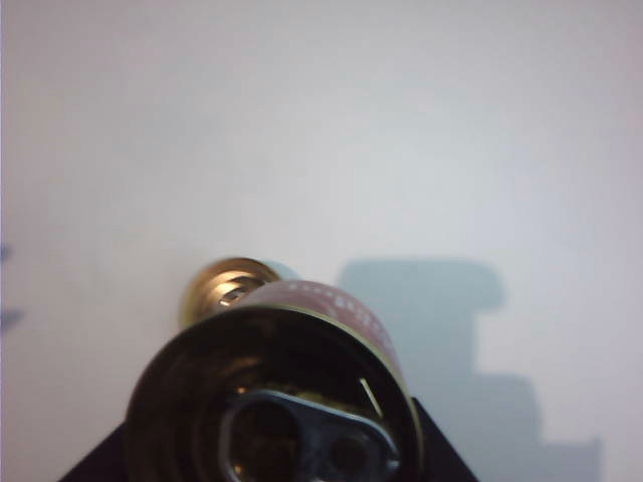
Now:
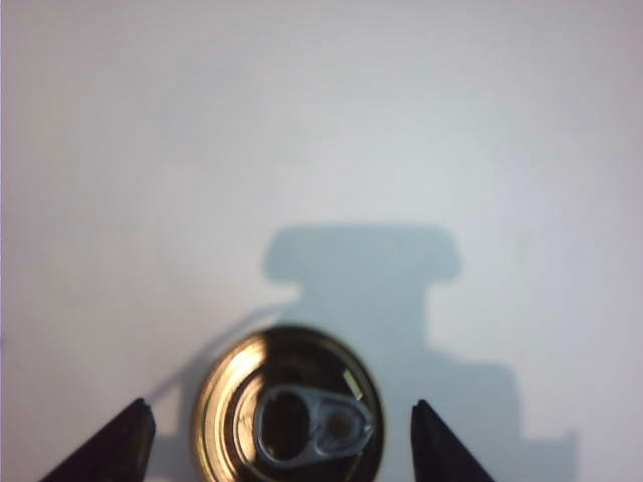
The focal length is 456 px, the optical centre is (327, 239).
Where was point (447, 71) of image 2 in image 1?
[322, 67]
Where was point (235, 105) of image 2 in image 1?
[168, 119]
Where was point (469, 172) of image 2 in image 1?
[345, 137]
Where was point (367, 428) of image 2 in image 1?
moved
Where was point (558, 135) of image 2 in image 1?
[409, 99]
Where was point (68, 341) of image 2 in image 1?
[65, 307]
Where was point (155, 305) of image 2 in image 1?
[124, 272]
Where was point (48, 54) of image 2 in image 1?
[31, 106]
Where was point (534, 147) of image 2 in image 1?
[392, 111]
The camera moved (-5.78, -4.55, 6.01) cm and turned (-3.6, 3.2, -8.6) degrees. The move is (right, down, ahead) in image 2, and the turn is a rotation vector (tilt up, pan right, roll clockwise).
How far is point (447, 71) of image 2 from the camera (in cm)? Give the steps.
Same point in image 1: (322, 67)
Lens distortion: small
Without the rotation = (322, 67) rotated by (3.6, -3.2, 8.6) degrees = (325, 33)
Parallax in x = 325 − 447 = -122 px
Pixels from centre = 325 − 327 = -2 px
Depth = (focal length × move right − pixels from centre × move ahead) ÷ parallax = (456 × (-5.78) − (-2) × 6.01) ÷ (-122) = (-2635.68 − (-12.02)) ÷ (-122) = -2623.66 ÷ (-122) = 21.5 cm
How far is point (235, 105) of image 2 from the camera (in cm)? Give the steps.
Same point in image 1: (168, 119)
Lens distortion: small
Without the rotation = (168, 119) rotated by (3.6, -3.2, 8.6) degrees = (158, 60)
Parallax in x = 158 − 235 = -77 px
Pixels from centre = 158 − 327 = -169 px
Depth = (focal length × move right − pixels from centre × move ahead) ÷ parallax = (456 × (-5.78) − (-169) × 6.01) ÷ (-77) = (-2635.68 − (-1015.69)) ÷ (-77) = -1619.99 ÷ (-77) = 21.0 cm
